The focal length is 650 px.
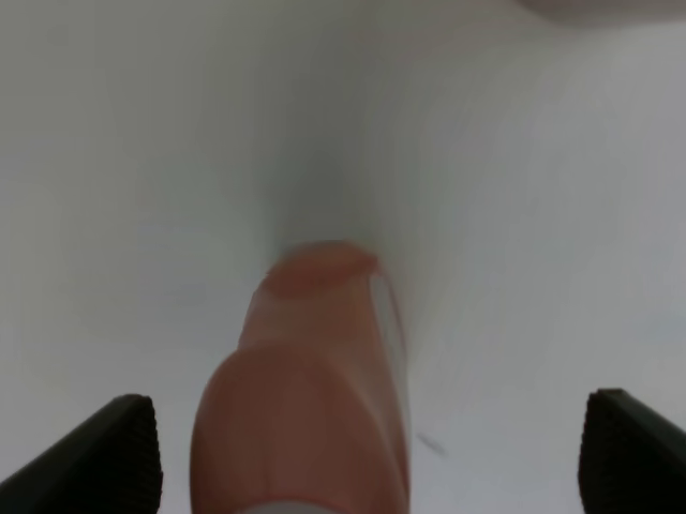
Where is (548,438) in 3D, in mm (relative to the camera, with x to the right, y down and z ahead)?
(60, 54, 193)

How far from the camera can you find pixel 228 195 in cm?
17.9

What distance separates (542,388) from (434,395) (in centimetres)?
3.1

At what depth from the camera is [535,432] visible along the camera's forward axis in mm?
193

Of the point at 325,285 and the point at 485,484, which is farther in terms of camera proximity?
the point at 485,484

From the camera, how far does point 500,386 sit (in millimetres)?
189

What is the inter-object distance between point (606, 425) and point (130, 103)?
137 millimetres

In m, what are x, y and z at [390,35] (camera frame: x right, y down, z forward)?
(0.012, -0.055, 0.165)

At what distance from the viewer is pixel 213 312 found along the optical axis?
18.9cm

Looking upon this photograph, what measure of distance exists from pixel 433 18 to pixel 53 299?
132 mm

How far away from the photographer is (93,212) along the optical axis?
0.183 m

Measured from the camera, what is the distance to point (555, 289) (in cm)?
18.0

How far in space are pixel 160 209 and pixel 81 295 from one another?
0.036 meters

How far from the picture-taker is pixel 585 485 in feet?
0.370

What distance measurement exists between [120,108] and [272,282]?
62 millimetres

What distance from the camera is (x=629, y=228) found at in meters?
0.174

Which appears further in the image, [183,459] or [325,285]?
[183,459]

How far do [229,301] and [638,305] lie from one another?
0.113 metres

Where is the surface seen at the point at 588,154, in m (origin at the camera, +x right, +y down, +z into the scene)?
(0.064, -0.025, 0.169)

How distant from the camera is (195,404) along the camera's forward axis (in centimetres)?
19.8
